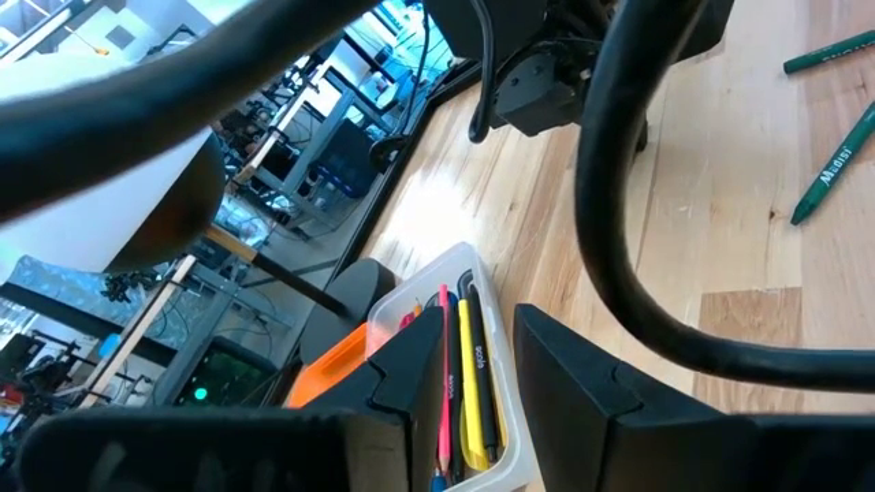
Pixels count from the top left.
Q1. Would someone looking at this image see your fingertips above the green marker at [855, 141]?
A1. No.

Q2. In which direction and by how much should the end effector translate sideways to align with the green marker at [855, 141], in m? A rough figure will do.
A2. 0.22 m to the right.

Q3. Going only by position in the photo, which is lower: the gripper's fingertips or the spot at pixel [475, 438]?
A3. The spot at pixel [475, 438].

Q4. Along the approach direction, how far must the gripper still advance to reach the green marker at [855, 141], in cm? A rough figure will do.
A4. 15 cm.

